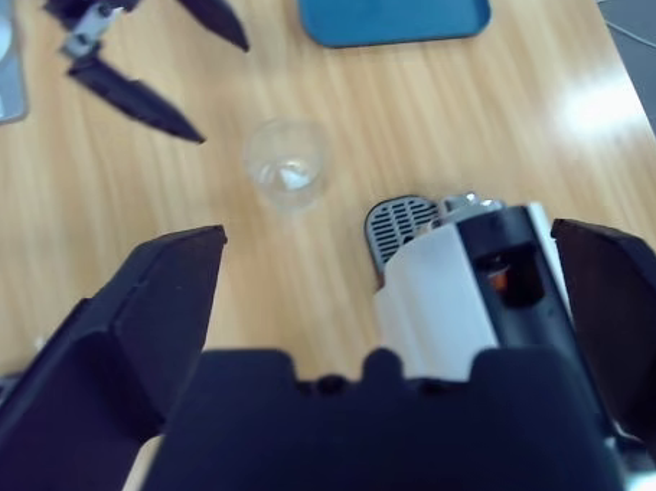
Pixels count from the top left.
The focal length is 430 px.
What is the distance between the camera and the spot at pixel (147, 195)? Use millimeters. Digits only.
462

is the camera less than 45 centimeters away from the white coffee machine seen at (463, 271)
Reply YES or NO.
YES

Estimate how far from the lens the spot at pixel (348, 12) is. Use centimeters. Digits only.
51.7

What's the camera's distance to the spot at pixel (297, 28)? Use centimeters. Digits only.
51.2

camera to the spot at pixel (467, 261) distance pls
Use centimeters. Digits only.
24.1

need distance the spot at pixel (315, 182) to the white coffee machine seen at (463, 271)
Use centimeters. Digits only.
26.3

